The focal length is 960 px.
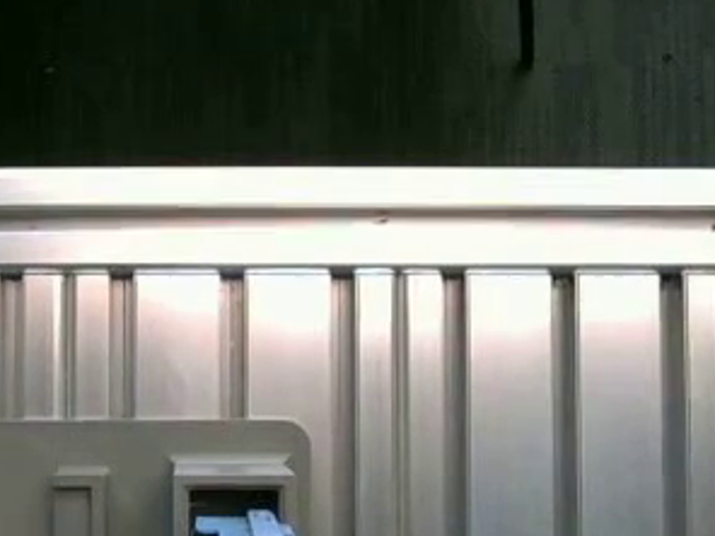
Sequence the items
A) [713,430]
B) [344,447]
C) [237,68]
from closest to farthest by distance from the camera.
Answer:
1. [344,447]
2. [713,430]
3. [237,68]

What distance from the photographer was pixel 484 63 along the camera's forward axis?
3.872 ft

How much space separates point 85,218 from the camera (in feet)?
1.085

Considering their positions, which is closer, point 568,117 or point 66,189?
point 66,189

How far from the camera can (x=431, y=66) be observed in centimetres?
117.0

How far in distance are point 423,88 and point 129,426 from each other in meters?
0.899

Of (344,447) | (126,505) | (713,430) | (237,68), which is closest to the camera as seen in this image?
(126,505)

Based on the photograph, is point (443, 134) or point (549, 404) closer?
point (549, 404)

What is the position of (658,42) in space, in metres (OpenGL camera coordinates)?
(0.348, 0.264, -1.216)

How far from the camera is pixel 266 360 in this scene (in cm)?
33.8

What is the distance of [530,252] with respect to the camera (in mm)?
358

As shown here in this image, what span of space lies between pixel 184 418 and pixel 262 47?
877 millimetres

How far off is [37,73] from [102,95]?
8.3 centimetres

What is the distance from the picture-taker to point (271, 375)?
33.8cm

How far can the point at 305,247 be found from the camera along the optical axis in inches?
13.55

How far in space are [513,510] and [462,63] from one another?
89.2 centimetres

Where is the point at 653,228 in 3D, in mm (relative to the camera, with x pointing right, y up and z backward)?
(104, 14, -366)

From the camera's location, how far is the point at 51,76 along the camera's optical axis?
3.630 ft

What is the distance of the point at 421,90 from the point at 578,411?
2.790ft

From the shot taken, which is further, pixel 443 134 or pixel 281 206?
pixel 443 134

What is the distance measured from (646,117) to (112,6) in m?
0.644

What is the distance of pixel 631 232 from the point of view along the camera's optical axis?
36.5 centimetres

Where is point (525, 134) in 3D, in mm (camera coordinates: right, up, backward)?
(192, 156, -1180)
